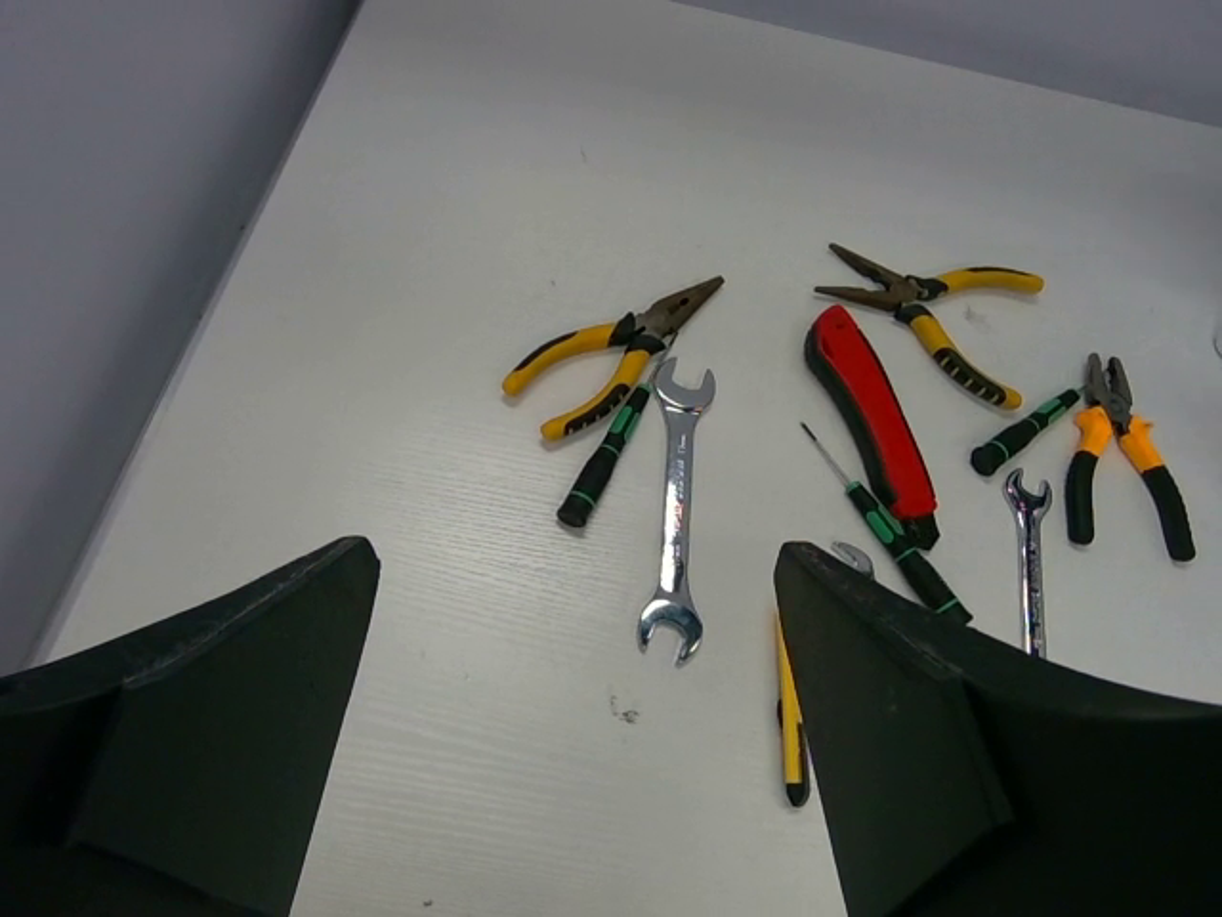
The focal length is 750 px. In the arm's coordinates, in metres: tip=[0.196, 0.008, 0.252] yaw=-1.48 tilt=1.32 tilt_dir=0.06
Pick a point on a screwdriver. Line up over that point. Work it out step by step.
Screwdriver: at (919, 572)
Going straight down, the gripper lands at: (537, 711)
Gap right in the picture ≈ 0.207 m
Gap up in the picture ≈ 0.075 m
Picture right, in the arm's axes = (cos(yaw), sin(yaw)) = (cos(-1.48), sin(-1.48)) = (0.091, -0.996)
Picture up, in the arm's axes = (-sin(yaw), cos(yaw)) = (0.996, 0.091)
Move = gap right * picture right + gap up * picture up = 0.207 * (0.091, -0.996) + 0.075 * (0.996, 0.091) = (0.094, -0.199) m
Target = tip + move = (0.196, 0.008) + (0.094, -0.199) = (0.290, -0.191) m
Length of the move = sqrt(0.094^2 + (-0.199)^2) = 0.220 m
Lined up to begin with (within 0.02 m)? 0.220 >= 0.02, so no
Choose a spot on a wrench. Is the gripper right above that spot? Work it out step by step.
Wrench: at (673, 606)
Going straight down, the gripper lands at: (537, 711)
Gap right in the picture ≈ 0.069 m
Gap up in the picture ≈ 0.054 m
Picture right, in the arm's axes = (cos(yaw), sin(yaw)) = (cos(-1.48), sin(-1.48)) = (0.091, -0.996)
Picture up, in the arm's axes = (-sin(yaw), cos(yaw)) = (0.996, 0.091)
Move = gap right * picture right + gap up * picture up = 0.069 * (0.091, -0.996) + 0.054 * (0.996, 0.091) = (0.060, -0.064) m
Target = tip + move = (0.196, 0.008) + (0.060, -0.064) = (0.256, -0.056) m
Length of the move = sqrt(0.060^2 + (-0.064)^2) = 0.088 m
Lined up (within 0.02 m)? 0.088 >= 0.02, so no
